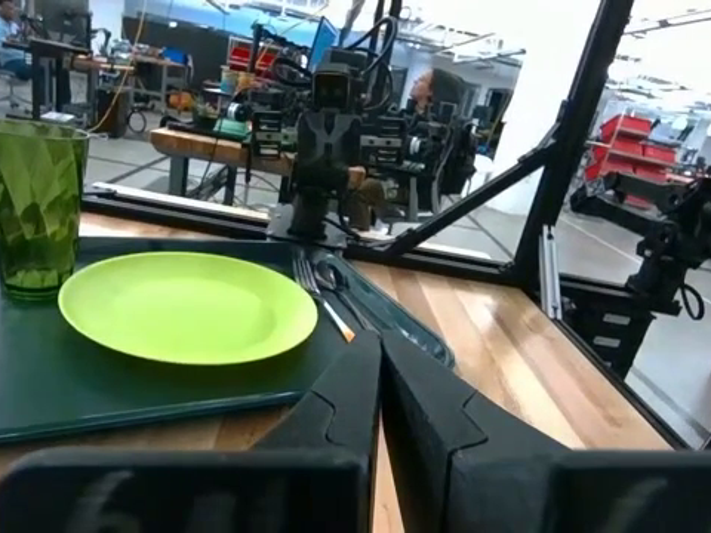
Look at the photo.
Guess how far the surface at (648, 230) is from the lens. 80.3 centimetres
Guess how far the surface at (128, 428) is from the lens. 32.1 centimetres
Guess how far the surface at (212, 129) is from the lens. 186.3 centimetres
Guess how far the surface at (291, 270) is from the lens. 66.9 centimetres
Guess how far the surface at (154, 206) is from the lens. 77.8 centimetres
Guess how far the surface at (381, 261) is from the lens. 77.4 centimetres
How much distance lies between the surface at (154, 206) and the surface at (128, 428), point to point? 53.2 centimetres
